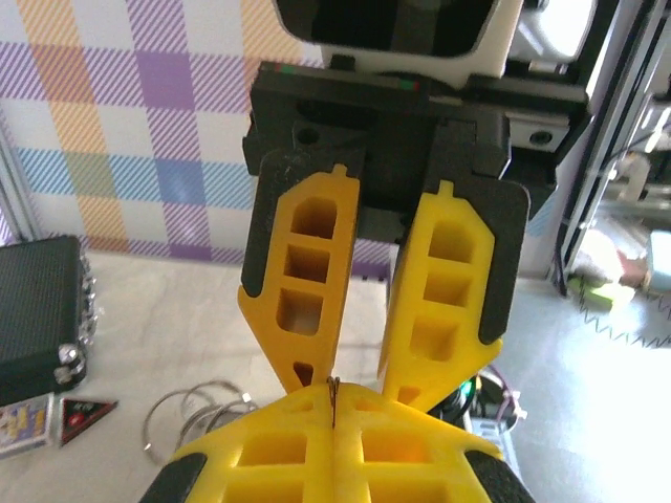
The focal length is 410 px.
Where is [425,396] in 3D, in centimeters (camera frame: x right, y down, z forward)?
(2.2, 3.3, 9.5)

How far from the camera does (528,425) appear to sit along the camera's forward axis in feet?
1.57

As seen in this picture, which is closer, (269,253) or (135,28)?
(269,253)

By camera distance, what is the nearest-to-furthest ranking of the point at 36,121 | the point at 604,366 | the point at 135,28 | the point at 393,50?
1. the point at 393,50
2. the point at 604,366
3. the point at 135,28
4. the point at 36,121

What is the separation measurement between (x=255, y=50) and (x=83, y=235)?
1.722 feet

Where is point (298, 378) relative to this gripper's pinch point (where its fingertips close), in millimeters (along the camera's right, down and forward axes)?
(-8, -5, 5)

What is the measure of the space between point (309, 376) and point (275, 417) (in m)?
0.03

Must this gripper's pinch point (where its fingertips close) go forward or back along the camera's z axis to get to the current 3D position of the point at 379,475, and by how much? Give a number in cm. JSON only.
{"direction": "back", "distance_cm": 3.4}

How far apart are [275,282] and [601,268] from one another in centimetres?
77.2

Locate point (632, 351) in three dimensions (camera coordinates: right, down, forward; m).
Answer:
(0.438, 0.143, 0.588)

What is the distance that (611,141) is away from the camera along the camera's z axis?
605 mm

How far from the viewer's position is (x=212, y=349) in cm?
56.4

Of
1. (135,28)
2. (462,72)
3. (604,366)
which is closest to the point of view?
(462,72)

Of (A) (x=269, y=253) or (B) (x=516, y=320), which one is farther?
(B) (x=516, y=320)

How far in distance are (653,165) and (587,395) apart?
32.07 inches

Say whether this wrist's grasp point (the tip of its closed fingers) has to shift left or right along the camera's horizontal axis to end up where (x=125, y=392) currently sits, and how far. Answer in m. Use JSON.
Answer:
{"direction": "left", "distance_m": 0.248}

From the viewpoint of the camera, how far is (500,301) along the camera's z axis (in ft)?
0.32

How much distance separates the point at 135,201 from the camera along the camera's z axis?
2.590ft

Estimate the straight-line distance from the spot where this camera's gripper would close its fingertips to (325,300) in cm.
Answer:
2.5

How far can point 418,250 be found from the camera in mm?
98

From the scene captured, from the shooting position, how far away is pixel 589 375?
0.55 metres

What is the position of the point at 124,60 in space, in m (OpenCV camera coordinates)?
(-0.331, -0.311, 0.657)

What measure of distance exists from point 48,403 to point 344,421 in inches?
20.24

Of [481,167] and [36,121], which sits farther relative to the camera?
[36,121]

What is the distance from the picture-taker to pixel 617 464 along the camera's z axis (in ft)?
1.45

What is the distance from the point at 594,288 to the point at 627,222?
1.345 feet

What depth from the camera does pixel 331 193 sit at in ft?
0.34
